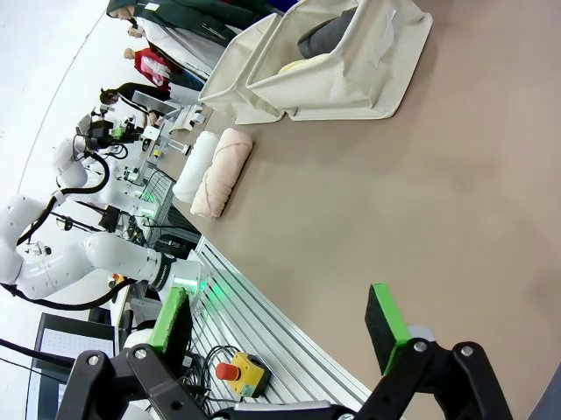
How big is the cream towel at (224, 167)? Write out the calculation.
Actual size ≈ 21.1 cm
Endpoints: (202, 216), (240, 133)
Apparent size = √((240 − 202)² + (216 − 133)²) = 91 px
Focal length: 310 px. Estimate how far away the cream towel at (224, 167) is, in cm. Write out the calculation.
Distance = focal length × actual size ÷ apparent size = 310 × 21.1 ÷ 91 = 71.9 cm
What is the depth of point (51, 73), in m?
3.149
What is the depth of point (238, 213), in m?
0.665
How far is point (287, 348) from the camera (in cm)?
62.4
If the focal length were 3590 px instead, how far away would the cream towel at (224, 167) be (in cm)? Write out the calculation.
Distance = focal length × actual size ÷ apparent size = 3590 × 21.1 ÷ 91 = 832.4 cm
